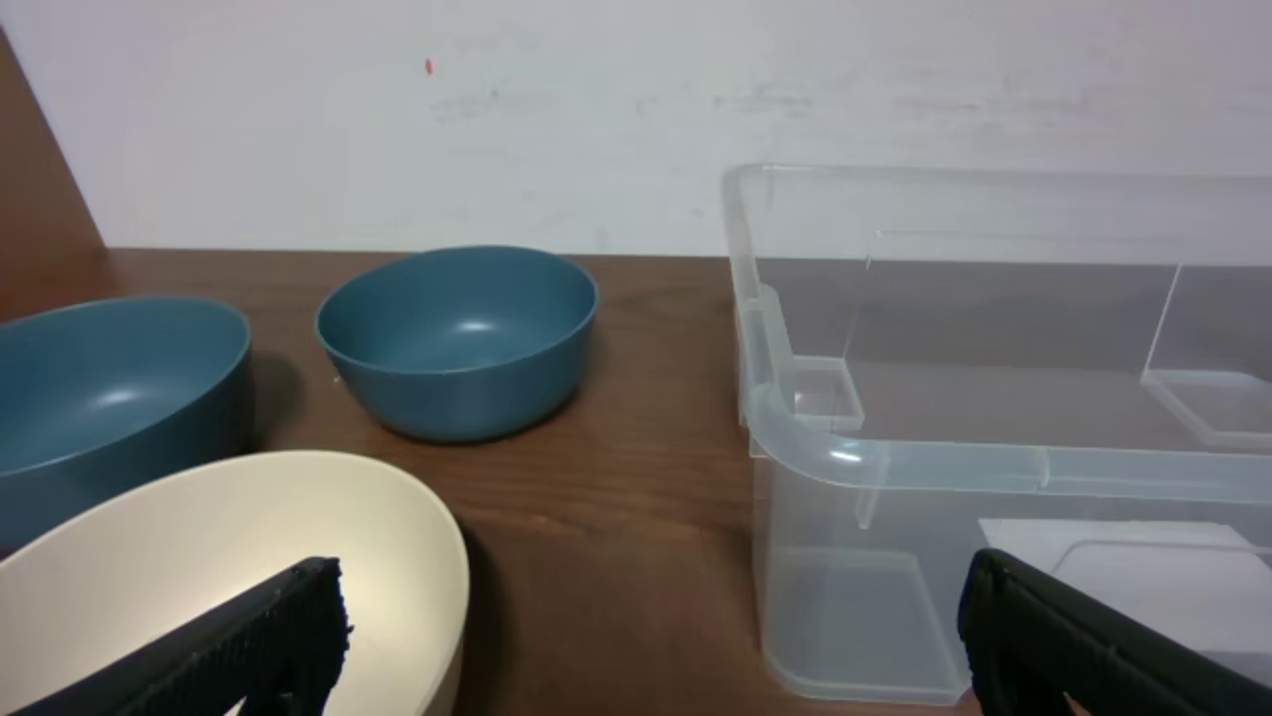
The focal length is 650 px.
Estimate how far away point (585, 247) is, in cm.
61.0
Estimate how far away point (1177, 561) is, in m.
0.183
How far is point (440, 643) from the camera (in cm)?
23.7
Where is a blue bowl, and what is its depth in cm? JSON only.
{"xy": [452, 329], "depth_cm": 46.8}
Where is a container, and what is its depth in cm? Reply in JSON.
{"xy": [1004, 329], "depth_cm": 42.2}
